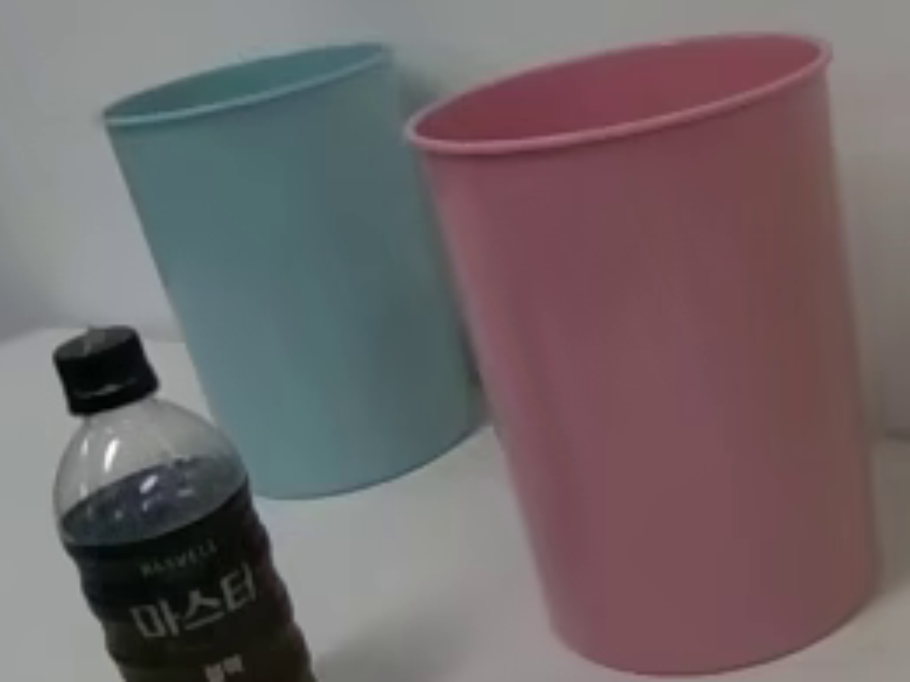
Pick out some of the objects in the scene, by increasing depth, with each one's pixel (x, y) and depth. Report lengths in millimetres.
1. pink trash bin: [645, 243], 467 mm
2. light blue trash bin: [281, 208], 700 mm

